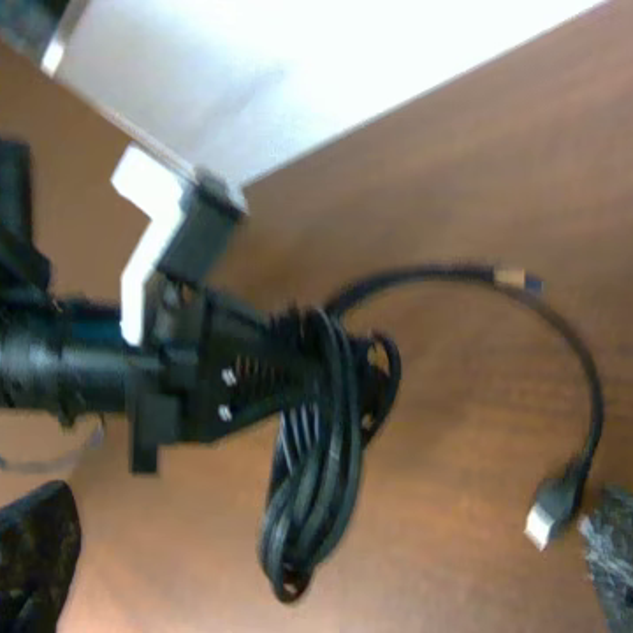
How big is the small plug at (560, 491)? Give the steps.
True size: about 5.2 cm
Endpoints: (535, 544), (577, 459)
Apparent size = sqrt((577 - 535)^2 + (544 - 459)^2) = 95 px
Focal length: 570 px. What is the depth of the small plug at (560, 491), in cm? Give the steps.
Distance from the camera = focal length * true size / apparent size = 570 * 5.2 / 95 = 31.2 cm
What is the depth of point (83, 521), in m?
0.805
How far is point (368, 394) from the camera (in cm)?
28.6
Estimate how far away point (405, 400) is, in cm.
44.3
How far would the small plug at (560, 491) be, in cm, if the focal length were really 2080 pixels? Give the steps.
Distance from the camera = focal length * true size / apparent size = 2080 * 5.2 / 95 = 113.9 cm
